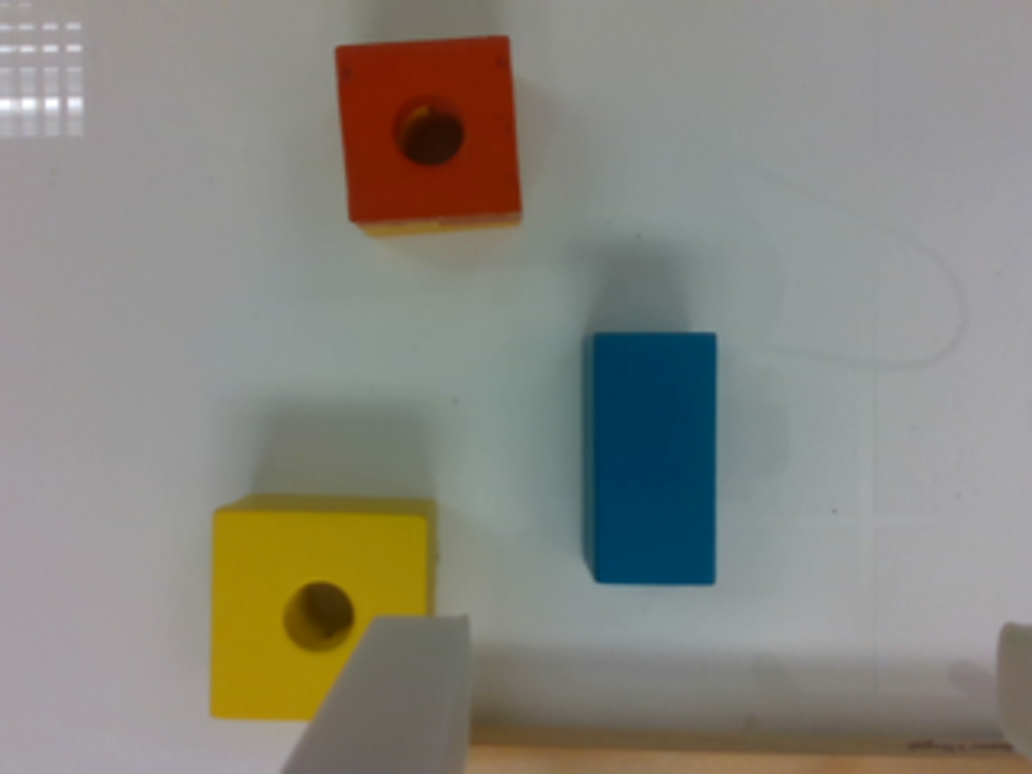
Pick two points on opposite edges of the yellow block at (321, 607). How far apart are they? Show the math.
Real size: about 5.0 cm
Edges: (214, 607), (430, 607)
Apparent size = 430 - 214 = 216 px
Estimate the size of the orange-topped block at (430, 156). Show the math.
Real size: about 4.1 cm
Edges: (422, 44), (436, 227)
Apparent size = sqrt((436 - 422)^2 + (227 - 44)^2) = 184 px
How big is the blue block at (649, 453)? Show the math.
Real size: about 5.8 cm
Edges: (649, 333), (649, 582)
Apparent size = 582 - 333 = 249 px
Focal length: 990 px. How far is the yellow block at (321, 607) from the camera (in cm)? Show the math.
Depth = focal length * real size / apparent size = 990 * 5.0 / 216 = 22.9 cm
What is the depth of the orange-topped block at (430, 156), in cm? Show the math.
Depth = focal length * real size / apparent size = 990 * 4.1 / 184 = 22.1 cm
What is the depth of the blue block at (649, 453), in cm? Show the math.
Depth = focal length * real size / apparent size = 990 * 5.8 / 249 = 23.1 cm
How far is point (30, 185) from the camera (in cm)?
25.6
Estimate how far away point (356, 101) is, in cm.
22.7
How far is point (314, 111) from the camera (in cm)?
25.5
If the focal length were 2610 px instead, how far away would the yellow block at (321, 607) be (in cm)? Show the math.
Depth = focal length * real size / apparent size = 2610 * 5.0 / 216 = 60.4 cm
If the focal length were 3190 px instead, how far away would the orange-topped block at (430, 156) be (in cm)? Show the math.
Depth = focal length * real size / apparent size = 3190 * 4.1 / 184 = 71.1 cm
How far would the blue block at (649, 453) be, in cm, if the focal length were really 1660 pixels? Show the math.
Depth = focal length * real size / apparent size = 1660 * 5.8 / 249 = 38.7 cm
